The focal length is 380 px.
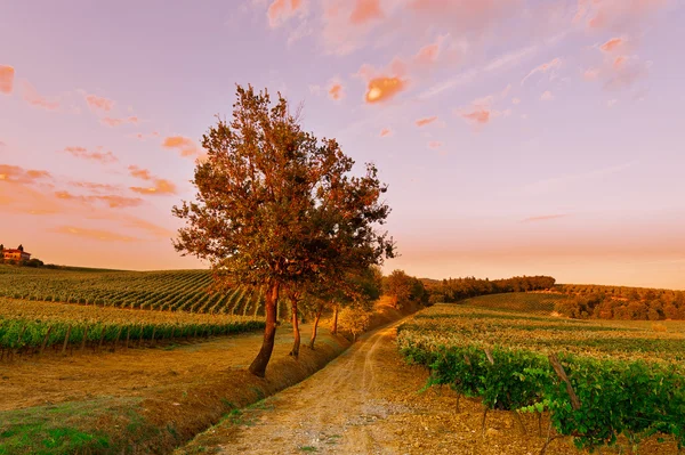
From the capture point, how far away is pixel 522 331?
44125 mm

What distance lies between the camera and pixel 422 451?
11.2 meters

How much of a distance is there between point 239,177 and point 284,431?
12575mm

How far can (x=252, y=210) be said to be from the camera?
19.9 m

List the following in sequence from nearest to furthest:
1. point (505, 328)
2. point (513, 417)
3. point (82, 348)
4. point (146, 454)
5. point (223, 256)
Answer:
point (146, 454) < point (513, 417) < point (223, 256) < point (82, 348) < point (505, 328)

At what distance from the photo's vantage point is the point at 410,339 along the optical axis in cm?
3228

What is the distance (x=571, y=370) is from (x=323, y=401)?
35.2 feet

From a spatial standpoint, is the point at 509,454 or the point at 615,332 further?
the point at 615,332

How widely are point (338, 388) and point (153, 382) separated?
9.96 meters

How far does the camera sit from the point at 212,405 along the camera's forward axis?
1517cm

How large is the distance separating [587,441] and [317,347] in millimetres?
31309

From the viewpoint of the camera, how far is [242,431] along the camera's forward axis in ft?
42.2

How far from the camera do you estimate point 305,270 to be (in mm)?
20438

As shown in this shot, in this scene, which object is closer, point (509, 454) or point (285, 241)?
point (509, 454)

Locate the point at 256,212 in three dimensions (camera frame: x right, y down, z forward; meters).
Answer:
(-4.31, -0.74, 19.06)

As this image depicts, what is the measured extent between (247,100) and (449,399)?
1960 centimetres

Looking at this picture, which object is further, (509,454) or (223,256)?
(223,256)

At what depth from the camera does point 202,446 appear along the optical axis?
11336 millimetres

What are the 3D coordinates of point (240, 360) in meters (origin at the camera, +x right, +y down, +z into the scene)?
(-8.21, 10.73, 30.59)

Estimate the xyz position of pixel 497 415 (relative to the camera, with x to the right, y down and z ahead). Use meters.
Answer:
(6.73, 8.19, 16.56)

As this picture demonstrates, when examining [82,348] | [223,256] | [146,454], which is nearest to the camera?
[146,454]

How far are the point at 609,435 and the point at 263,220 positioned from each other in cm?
1496

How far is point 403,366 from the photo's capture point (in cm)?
3531
